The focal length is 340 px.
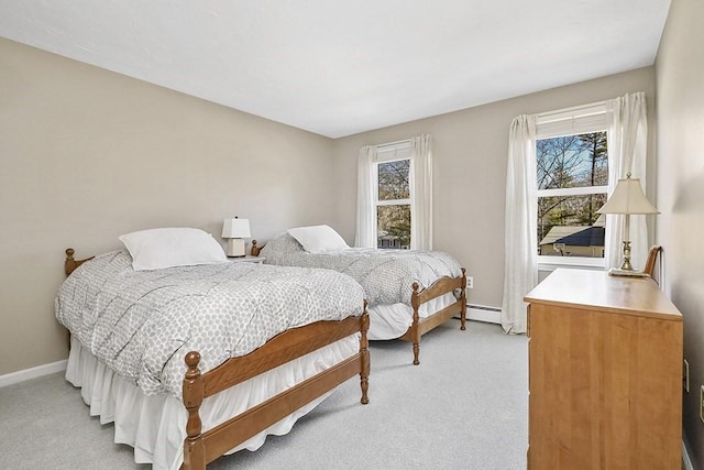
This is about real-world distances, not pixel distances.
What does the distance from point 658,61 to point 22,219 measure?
5000 mm

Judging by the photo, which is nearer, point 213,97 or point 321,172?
point 213,97

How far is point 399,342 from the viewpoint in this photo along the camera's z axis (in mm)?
3303

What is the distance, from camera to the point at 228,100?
364cm

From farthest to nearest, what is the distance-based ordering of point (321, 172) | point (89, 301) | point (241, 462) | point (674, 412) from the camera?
1. point (321, 172)
2. point (89, 301)
3. point (241, 462)
4. point (674, 412)

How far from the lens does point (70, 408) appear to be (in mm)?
2127

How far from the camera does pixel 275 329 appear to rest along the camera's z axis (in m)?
1.66

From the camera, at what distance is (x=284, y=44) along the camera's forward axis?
2.51m

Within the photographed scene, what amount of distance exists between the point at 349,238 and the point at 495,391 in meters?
3.19

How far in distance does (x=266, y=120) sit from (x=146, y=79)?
4.61ft

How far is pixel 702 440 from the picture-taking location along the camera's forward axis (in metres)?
1.27

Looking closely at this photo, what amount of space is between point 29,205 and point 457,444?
331 centimetres

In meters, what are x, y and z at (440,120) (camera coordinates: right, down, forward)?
(1.09, -1.40, 4.19)

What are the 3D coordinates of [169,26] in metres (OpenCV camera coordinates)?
(-1.22, -1.39, 2.29)

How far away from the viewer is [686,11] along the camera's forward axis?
166 centimetres

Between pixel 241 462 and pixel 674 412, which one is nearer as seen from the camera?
pixel 674 412

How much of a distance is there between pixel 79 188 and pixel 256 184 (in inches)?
68.9

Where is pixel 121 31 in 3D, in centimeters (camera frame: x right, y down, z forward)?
(-159, -140, 235)

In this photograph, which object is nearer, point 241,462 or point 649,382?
point 649,382

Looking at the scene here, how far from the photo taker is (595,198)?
3346 millimetres

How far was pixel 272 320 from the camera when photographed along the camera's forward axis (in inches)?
65.2

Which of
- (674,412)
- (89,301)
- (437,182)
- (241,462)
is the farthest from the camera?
(437,182)

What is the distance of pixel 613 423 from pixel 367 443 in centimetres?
111
